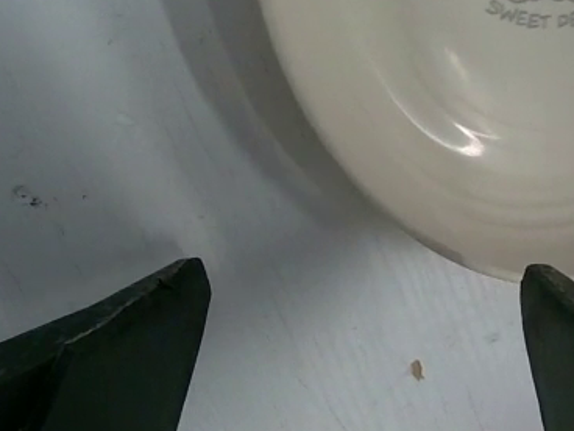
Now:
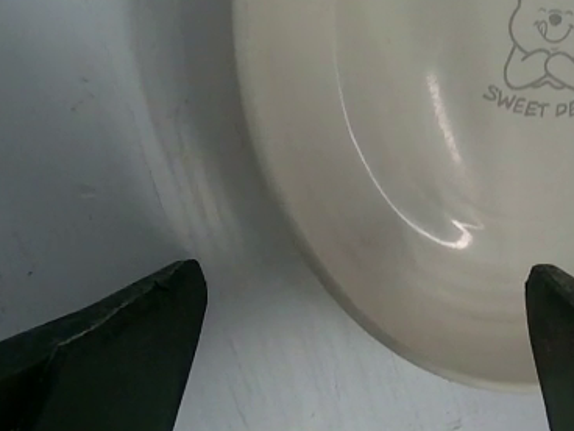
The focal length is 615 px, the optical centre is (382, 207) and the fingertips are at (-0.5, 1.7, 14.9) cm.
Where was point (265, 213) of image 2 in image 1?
[295, 129]
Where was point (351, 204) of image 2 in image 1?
[371, 116]
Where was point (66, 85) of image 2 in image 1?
[100, 20]
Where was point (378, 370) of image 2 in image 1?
[416, 282]
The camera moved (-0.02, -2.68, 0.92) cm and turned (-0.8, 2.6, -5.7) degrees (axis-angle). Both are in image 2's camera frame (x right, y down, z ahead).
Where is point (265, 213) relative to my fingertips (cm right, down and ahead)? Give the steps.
Match in image 1: (295, 129)
Lens distortion: small
Without the rotation = (295, 129) rotated by (0.8, -2.6, 5.7) degrees = (275, 110)
Parallax in y = 110 − 213 = -103 px
Pixels from centre = 110 − 207 = -97 px
Depth = (focal length × move down − pixels from centre × move ahead) / parallax = (615 × (-2.68) − (-97) × 0.92) / (-103) = (-1648.2 − (-89.24)) / (-103) = -1558.96 / (-103) = 15.1 cm
Right of the camera = (x − centre x) × depth / focal length = (265 − 382) × 15.1 / 615 = -2.9 cm
Down from the camera = (y − centre y) × depth / focal length = (213 − 207) × 15.1 / 615 = 0.1 cm
Offset = (right, down, depth) − fingertips = (-2.9, 0.1, 15.1) − (-0.5, 1.7, 14.9) = (-2.4, -1.6, 0.2) cm
Would closing now pinch that exact spot? maybe
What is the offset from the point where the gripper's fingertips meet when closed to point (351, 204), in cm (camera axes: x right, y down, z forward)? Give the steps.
Match in image 1: (371, 116)
Lens distortion: small
Without the rotation = (371, 116) rotated by (0.8, -2.6, 5.7) degrees = (353, 105)
Parallax in y = 105 − 204 = -99 px
Pixels from centre = 105 − 207 = -102 px
Depth = (focal length × move down − pixels from centre × move ahead) / parallax = (615 × (-2.68) − (-102) × 0.92) / (-99) = (-1648.2 − (-93.84)) / (-99) = -1554.36 / (-99) = 15.7 cm
Right of the camera = (x − centre x) × depth / focal length = (351 − 382) × 15.7 / 615 = -0.8 cm
Down from the camera = (y − centre y) × depth / focal length = (204 − 207) × 15.7 / 615 = -0.1 cm
Offset = (right, down, depth) − fingertips = (-0.8, -0.1, 15.7) − (-0.5, 1.7, 14.9) = (-0.3, -1.8, 0.8) cm
Would closing now pinch that exact spot? no
